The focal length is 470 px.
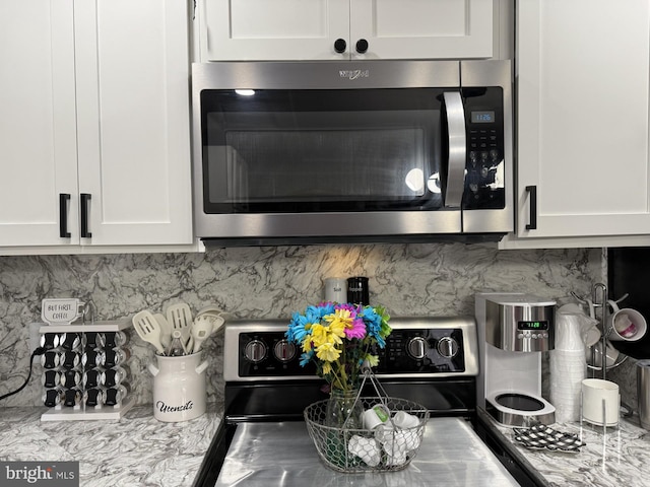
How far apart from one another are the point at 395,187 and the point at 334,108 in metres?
0.25

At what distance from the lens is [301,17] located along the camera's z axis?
1.21 m

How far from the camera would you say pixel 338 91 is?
46.9 inches

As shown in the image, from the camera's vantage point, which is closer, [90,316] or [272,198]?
[272,198]

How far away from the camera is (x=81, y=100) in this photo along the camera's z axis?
3.97ft

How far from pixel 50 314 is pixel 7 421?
13.6 inches

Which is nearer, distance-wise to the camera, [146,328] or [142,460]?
[142,460]

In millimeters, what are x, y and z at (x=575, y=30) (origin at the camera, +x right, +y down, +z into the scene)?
(654, -556, 1225)

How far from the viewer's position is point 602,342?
1443 mm

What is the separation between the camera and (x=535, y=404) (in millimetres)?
1362

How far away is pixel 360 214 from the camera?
3.90ft

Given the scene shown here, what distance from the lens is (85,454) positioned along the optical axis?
1.18m

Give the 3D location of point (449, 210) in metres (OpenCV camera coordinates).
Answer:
(0.32, -0.08, 1.19)

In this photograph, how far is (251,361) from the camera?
4.63 feet

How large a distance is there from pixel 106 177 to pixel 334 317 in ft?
2.29

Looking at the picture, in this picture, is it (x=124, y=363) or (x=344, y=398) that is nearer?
(x=344, y=398)

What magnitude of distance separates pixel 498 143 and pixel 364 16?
47 centimetres

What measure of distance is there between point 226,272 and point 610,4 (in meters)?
1.34

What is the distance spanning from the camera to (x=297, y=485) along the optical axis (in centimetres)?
104

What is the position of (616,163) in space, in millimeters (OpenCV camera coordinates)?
(773, -211, 1241)

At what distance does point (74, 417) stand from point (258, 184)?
0.90 metres
